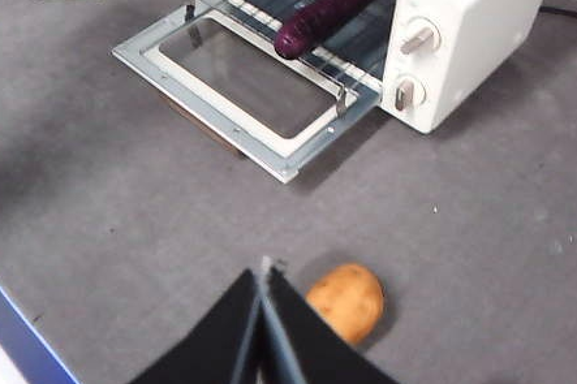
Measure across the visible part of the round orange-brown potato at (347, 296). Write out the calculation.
Real size ≈ 5.8 cm
Opposite edges: (327, 275), (375, 324)
Apparent size = √((375 - 327)² + (324 - 275)²) = 69 px
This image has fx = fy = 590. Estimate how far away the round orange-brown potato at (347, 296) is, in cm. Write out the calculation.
Depth = focal length · real size / apparent size = 590 · 5.8 / 69 = 49.6 cm
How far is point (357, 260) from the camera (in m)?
0.585
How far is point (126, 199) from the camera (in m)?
0.636
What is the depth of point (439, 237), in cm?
59.6
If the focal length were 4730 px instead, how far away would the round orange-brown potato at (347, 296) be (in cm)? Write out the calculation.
Depth = focal length · real size / apparent size = 4730 · 5.8 / 69 = 397.6 cm
